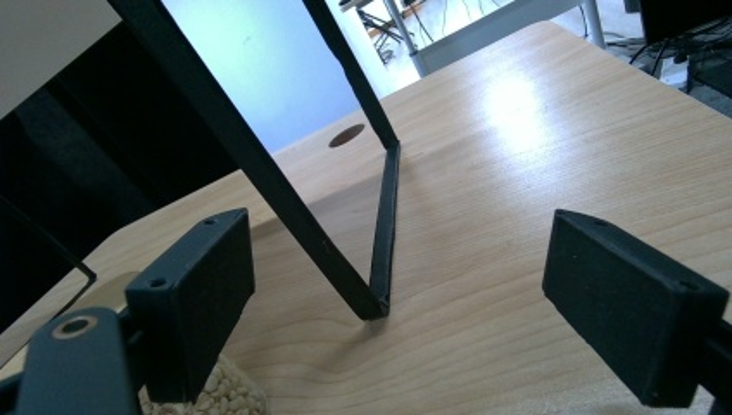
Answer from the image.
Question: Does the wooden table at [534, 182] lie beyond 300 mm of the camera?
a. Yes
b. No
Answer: b

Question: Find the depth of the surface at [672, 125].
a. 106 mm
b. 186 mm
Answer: b

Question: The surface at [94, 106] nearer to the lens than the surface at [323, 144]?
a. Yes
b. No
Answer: b

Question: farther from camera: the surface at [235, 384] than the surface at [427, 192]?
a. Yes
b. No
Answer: b

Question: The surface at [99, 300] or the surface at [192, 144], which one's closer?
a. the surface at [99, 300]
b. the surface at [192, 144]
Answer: a

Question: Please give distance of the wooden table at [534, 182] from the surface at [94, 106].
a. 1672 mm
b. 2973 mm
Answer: a

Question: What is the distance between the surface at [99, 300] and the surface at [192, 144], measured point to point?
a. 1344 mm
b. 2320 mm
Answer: a

